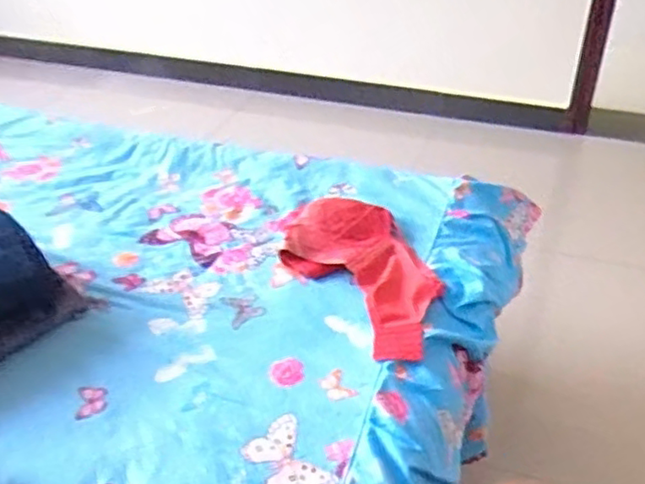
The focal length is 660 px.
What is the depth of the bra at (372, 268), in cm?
106.5
